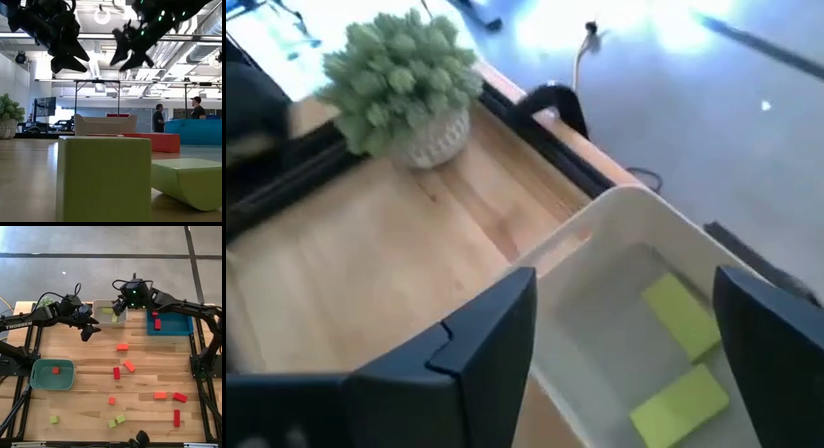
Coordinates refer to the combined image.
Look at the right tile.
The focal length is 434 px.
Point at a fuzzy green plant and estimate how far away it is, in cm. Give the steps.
Pixel: (401, 75)
Endpoints: (334, 108), (458, 40)
Apparent span = √((458 - 334)² + (108 - 40)²) = 141 px
Physical span ≈ 13.1 cm
Distance = focal length · physical span / apparent span = 434 · 13.1 / 141 = 40.3 cm
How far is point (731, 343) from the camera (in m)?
0.10
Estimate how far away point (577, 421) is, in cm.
29.7
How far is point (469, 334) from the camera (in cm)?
7.0
